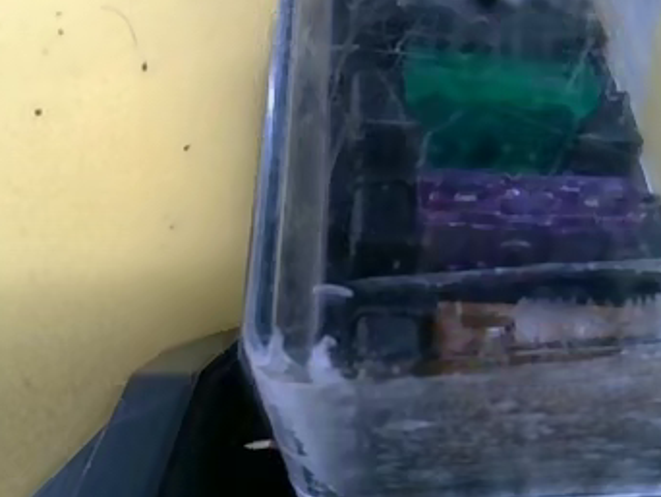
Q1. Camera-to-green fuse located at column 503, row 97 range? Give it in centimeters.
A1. 8.0

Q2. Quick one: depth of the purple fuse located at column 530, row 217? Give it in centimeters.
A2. 6.7

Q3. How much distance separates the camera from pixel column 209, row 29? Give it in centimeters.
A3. 14.6

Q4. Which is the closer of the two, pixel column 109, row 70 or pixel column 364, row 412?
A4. pixel column 364, row 412

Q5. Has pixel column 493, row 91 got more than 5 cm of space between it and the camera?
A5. Yes

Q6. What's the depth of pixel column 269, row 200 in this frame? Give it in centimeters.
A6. 6.8

